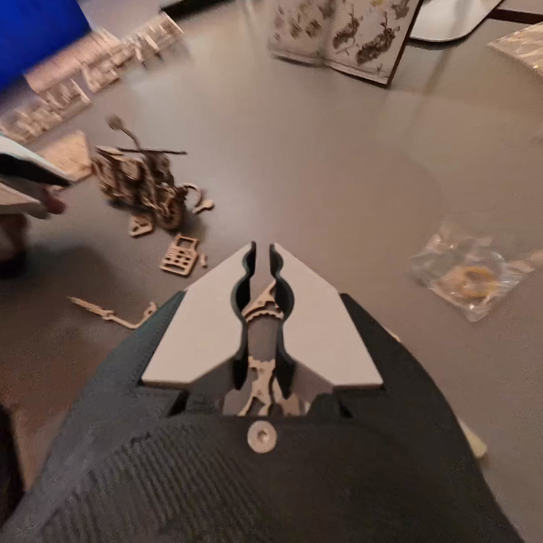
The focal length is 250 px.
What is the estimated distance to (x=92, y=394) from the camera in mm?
60

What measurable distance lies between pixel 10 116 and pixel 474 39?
0.634 meters

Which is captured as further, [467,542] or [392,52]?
[392,52]

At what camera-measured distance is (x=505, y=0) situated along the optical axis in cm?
28.0

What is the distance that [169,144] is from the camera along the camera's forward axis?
0.914ft

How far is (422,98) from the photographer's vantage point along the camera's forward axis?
24.2cm

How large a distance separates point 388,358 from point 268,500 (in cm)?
4.6

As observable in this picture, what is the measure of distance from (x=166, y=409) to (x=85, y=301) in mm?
201

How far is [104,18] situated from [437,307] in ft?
2.512

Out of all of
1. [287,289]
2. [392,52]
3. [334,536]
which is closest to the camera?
[334,536]

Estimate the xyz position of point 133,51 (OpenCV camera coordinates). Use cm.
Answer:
(-21.8, -34.5, 37.0)

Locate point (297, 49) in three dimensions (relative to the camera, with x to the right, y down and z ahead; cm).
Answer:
(3.1, -26.7, 29.0)

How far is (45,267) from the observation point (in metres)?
0.232

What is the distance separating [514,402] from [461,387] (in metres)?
0.025

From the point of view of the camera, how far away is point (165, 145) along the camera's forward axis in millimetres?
279

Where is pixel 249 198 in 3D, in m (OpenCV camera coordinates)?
(-0.021, -0.069, 0.227)

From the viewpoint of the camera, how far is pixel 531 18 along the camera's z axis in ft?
0.857

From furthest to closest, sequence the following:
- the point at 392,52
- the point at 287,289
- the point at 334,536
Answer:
the point at 392,52 > the point at 287,289 > the point at 334,536

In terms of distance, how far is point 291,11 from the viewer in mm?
273

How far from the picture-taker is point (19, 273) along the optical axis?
9.22 inches

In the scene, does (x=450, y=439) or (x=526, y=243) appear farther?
(x=526, y=243)

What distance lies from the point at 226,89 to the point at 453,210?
11.51 inches
